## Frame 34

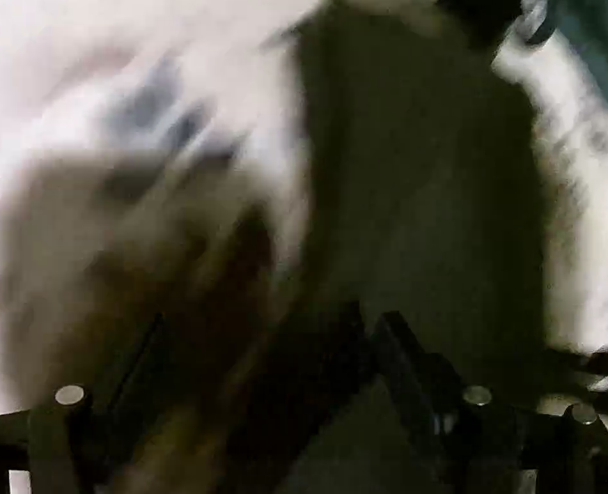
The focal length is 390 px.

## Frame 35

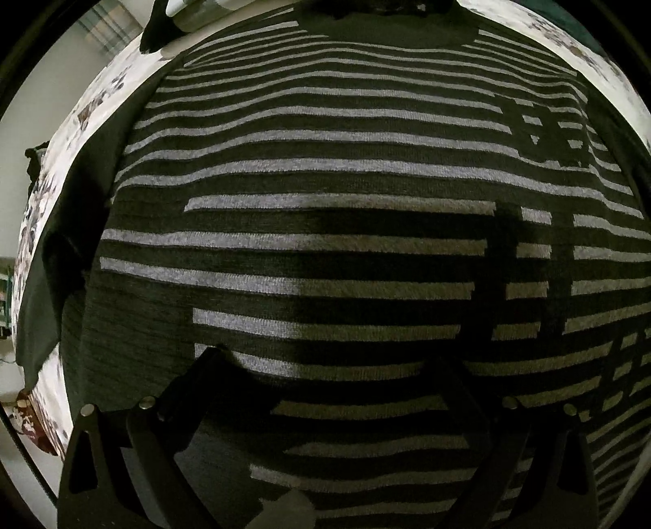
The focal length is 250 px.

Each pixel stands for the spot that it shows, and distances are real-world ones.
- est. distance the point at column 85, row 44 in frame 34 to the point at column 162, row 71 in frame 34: 44 mm
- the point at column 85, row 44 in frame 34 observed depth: 155 mm
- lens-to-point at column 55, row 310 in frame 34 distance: 135 mm
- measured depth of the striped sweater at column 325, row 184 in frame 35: 129 mm
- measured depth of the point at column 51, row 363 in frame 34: 130 mm
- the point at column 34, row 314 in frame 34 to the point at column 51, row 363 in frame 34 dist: 21 mm
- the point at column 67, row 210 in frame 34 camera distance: 143 mm
